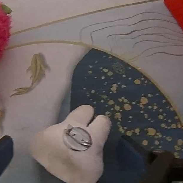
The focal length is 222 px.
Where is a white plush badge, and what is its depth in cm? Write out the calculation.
Pixel: (72, 145)
Edge pixels: (50, 126), (102, 161)
Apparent size = sqrt((102 - 50)^2 + (161 - 126)^2) = 63 px
Actual size ≈ 4.1 cm
Distance = focal length * actual size / apparent size = 222 * 4.1 / 63 = 14.4 cm
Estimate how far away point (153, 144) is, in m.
0.161
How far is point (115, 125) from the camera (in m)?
0.173
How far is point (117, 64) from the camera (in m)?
0.207
